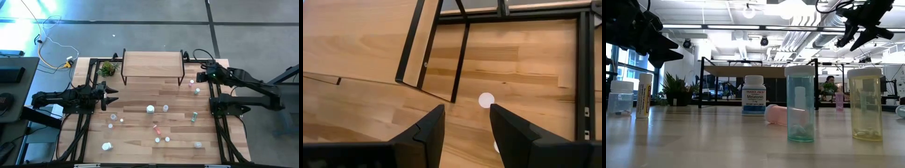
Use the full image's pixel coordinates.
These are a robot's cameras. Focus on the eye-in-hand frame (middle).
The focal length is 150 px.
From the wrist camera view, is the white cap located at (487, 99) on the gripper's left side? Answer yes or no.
no
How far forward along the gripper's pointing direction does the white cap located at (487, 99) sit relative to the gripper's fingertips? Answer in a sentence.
The remaining forward travel before the fingers are even with the white cap located at (487, 99) is 13.5 cm.
